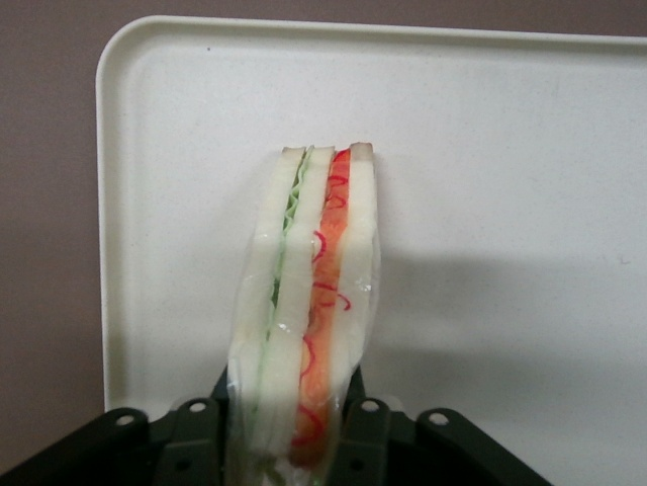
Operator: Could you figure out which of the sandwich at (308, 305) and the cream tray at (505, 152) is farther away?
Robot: I think the cream tray.
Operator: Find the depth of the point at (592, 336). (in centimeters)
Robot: The point at (592, 336) sits about 21.6 cm away.
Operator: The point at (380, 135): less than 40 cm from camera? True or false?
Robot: true
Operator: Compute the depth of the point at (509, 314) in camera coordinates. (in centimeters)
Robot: 21.6 cm from the camera.
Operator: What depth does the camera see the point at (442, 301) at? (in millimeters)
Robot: 216 mm, roughly.
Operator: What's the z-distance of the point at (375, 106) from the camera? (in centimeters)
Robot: Around 20.4 cm.
